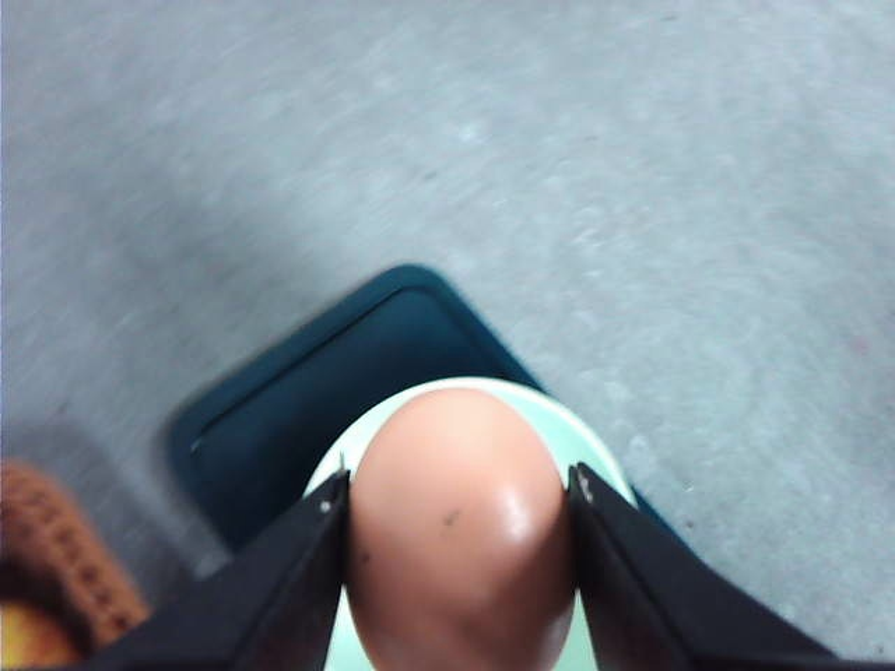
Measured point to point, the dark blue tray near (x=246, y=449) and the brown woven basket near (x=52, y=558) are 9.5 cm apart.
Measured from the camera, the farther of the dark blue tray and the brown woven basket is the dark blue tray.
